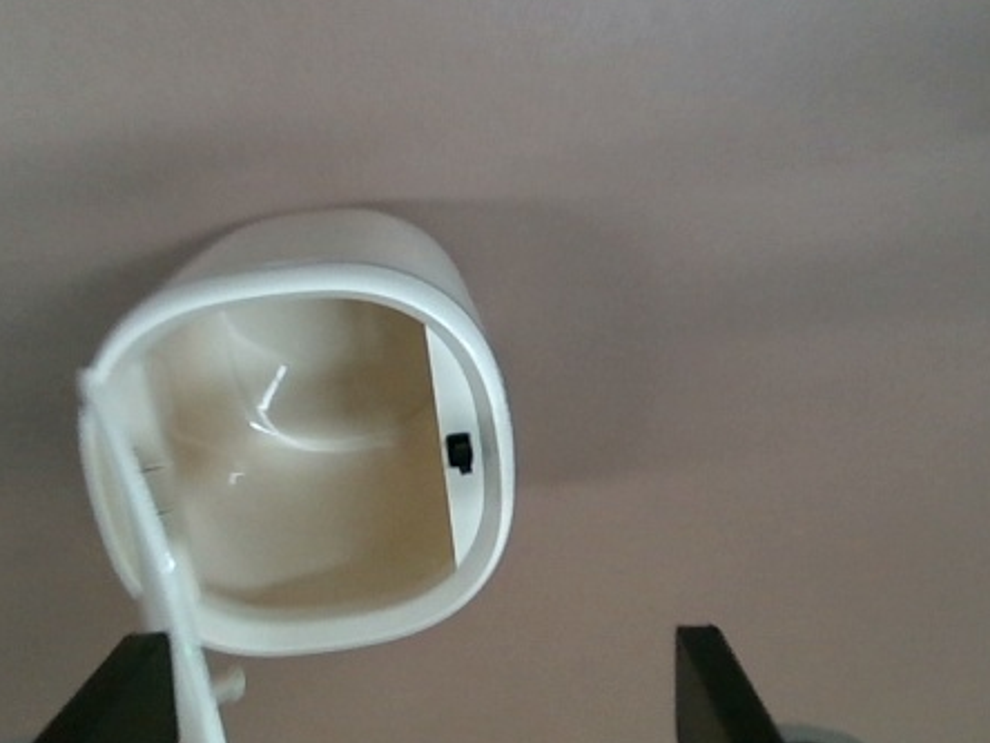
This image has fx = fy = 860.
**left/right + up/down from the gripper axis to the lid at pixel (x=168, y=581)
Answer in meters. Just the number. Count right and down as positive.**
(-0.090, 0.041)

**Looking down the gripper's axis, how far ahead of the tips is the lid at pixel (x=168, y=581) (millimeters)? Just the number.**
107

